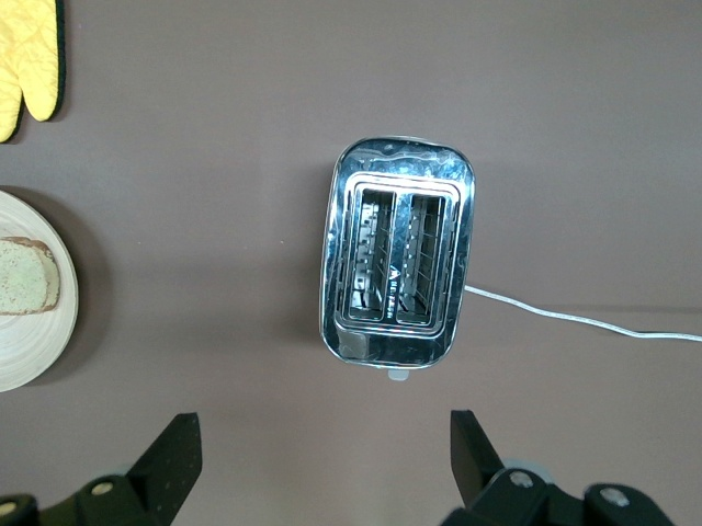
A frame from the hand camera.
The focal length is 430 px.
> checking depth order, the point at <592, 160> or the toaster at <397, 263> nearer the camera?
The toaster at <397, 263>
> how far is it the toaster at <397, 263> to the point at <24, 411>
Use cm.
About 62.7 cm
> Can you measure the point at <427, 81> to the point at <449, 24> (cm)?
About 8.2 cm
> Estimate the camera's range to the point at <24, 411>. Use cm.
About 64.5 cm
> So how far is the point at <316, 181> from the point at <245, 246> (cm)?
About 14.1 cm
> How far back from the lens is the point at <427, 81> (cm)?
About 59.7 cm
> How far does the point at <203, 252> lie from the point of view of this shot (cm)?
About 62.2 cm
